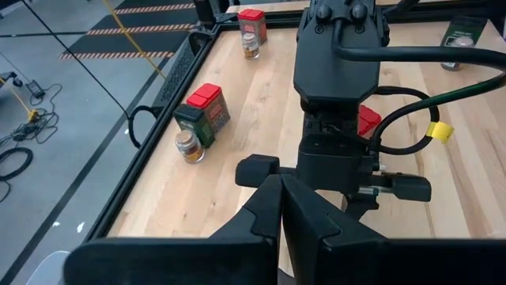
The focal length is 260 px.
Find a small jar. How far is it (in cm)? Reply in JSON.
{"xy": [190, 149], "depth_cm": 46.7}
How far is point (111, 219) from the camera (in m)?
0.436
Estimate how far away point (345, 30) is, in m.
0.179
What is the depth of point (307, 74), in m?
0.181
